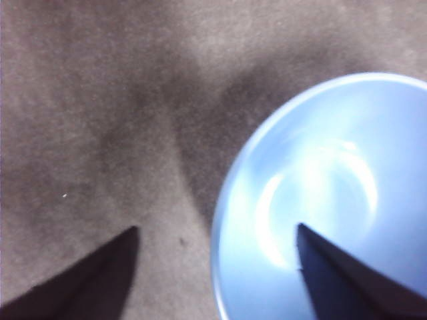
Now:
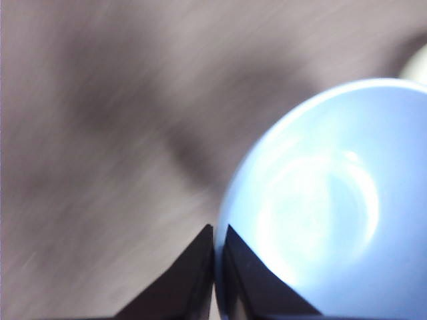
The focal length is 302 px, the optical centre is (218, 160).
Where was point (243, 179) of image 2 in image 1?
moved
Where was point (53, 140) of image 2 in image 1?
[105, 22]
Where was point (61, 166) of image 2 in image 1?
[116, 61]
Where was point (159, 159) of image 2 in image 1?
[251, 62]
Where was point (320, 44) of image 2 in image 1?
out of view
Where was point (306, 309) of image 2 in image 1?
on the gripper
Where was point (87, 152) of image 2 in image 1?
[152, 44]
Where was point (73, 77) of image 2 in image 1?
out of view
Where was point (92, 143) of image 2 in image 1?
[159, 30]
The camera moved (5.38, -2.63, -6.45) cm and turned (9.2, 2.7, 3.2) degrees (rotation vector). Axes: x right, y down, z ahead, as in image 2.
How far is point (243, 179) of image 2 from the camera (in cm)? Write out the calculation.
Match in image 1: it moved, so can't triangulate
Depth by eye ~ 10.9 cm
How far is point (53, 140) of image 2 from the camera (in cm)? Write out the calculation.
Match in image 1: (105, 22)
Lens distortion: small
Corrected for the turn = (105, 22) rotated by (-9.2, -2.7, -3.2) degrees = (89, 82)
Shift in y = 82 - 140 = -58 px
Pixels from centre = 82 - 160 = -78 px
Depth = (focal length * move down - pixels from centre * move ahead) / shift = (302 * (-2.63) - (-78) * (-6.45)) / (-58) = (-794.26 - 503.1) / (-58) = -1297.36 / (-58) = 22.4 cm
